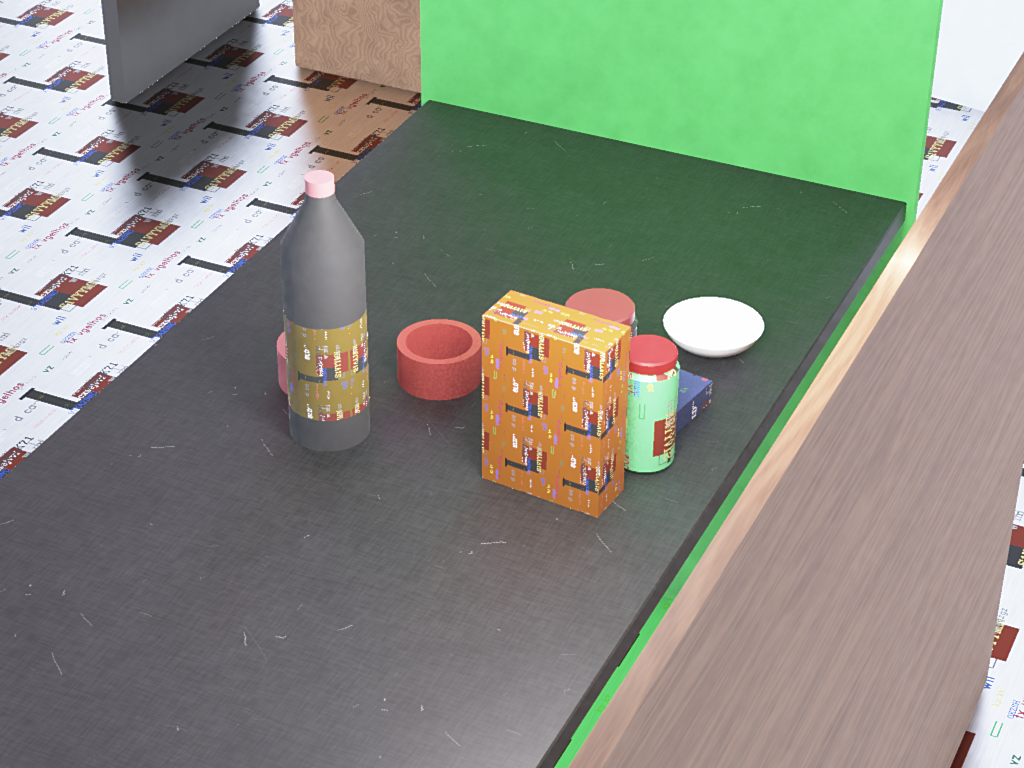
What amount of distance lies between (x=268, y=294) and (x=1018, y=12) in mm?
2505

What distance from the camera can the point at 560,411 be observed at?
7.354 ft

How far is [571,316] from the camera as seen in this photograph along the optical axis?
223.2 cm

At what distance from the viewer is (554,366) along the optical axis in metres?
2.217

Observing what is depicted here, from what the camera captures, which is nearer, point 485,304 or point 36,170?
point 485,304

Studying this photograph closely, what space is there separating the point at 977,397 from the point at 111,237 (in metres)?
2.248

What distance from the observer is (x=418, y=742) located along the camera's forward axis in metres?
2.001

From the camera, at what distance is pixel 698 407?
2445mm

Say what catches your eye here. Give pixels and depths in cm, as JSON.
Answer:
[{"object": "box", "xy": [554, 402], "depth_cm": 224.0}, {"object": "bottle", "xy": [325, 322], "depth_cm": 229.4}]

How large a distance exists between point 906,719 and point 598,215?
0.744 metres

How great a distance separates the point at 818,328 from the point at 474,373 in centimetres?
42.7

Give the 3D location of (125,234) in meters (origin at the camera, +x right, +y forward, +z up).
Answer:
(-0.756, 4.313, 0.292)

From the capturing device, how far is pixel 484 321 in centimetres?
223.6

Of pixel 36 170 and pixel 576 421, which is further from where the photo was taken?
pixel 36 170

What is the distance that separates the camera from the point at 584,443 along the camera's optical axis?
224.6 cm

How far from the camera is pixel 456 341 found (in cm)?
252.1

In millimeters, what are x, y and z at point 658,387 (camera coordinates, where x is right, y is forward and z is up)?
(152, 2289, -4)

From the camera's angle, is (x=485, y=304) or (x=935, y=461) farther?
(x=485, y=304)
